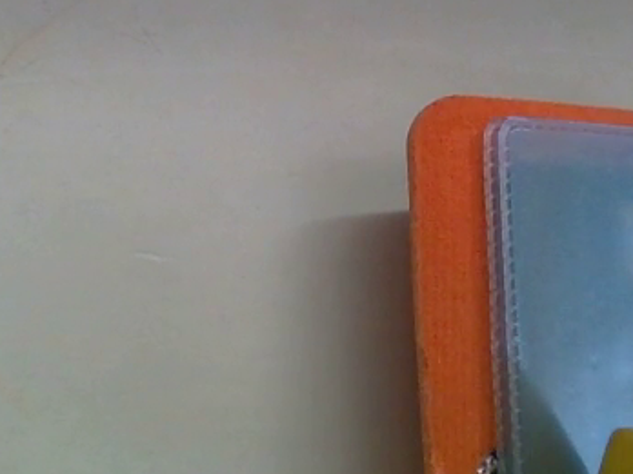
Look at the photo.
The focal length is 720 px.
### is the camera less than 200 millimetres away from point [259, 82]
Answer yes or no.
yes

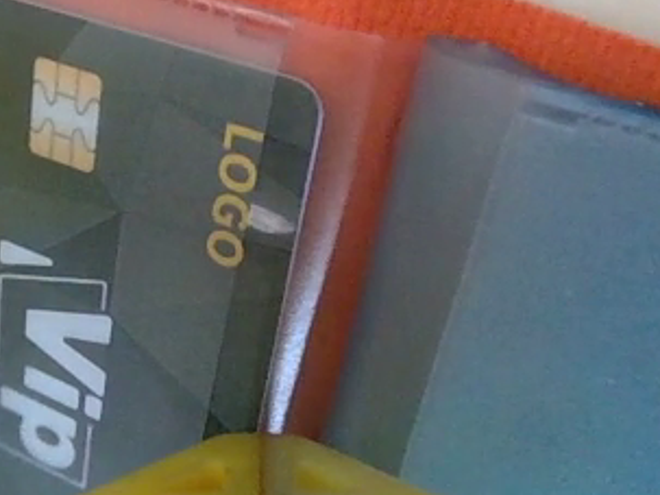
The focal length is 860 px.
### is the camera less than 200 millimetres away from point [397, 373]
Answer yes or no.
yes

